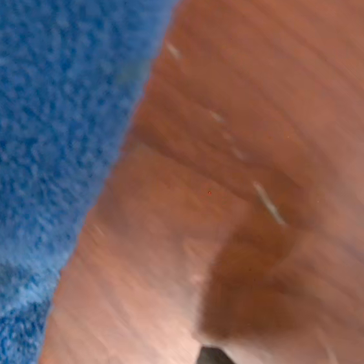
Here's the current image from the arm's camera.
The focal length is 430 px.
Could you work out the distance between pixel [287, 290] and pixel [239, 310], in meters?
Roughly 0.010 m.

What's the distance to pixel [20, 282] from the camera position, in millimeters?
Looks like 101 mm.

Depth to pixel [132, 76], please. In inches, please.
It's 3.5 in away.

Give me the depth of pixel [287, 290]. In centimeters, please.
Depth: 10.1 cm.

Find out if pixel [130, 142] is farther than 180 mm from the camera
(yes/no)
no

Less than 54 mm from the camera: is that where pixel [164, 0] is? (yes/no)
no

